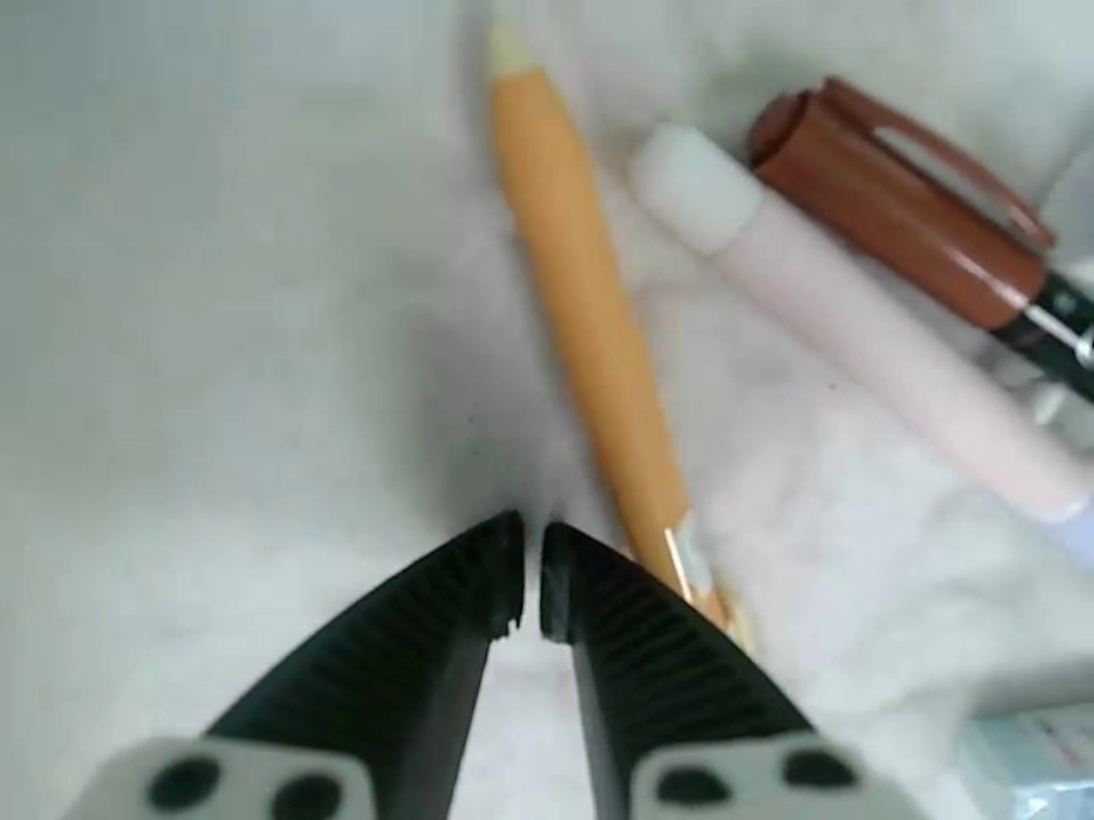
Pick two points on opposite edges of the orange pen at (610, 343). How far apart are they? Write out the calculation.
Physical span ≈ 1.3 cm
Edges: (561, 359), (641, 333)
Span in the image = √((641 − 561)² + (359 − 333)²) = 84 px
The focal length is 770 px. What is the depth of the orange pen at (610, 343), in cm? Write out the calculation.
Depth = focal length × physical span / span in the image = 770 × 1.3 / 84 = 11.9 cm
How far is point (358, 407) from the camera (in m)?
0.12
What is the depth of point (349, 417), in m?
0.12
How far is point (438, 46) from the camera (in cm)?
10.8
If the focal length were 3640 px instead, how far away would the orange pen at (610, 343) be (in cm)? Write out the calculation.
Depth = focal length × physical span / span in the image = 3640 × 1.3 / 84 = 56.3 cm
